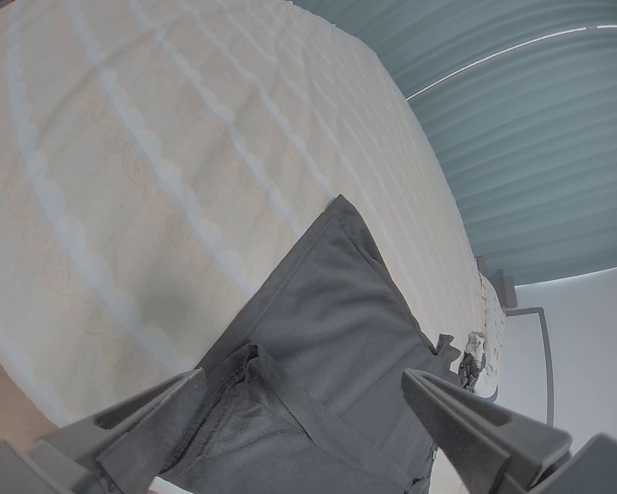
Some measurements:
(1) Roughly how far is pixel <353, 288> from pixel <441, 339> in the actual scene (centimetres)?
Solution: about 35.4 centimetres
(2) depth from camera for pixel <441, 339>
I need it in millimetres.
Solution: about 418 millimetres
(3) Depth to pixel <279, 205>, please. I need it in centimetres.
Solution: about 20.3 centimetres
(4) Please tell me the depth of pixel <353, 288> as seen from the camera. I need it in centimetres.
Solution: about 23.6 centimetres
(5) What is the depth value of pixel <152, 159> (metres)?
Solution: about 0.129 metres
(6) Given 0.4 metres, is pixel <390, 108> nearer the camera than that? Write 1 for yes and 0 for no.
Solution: 0
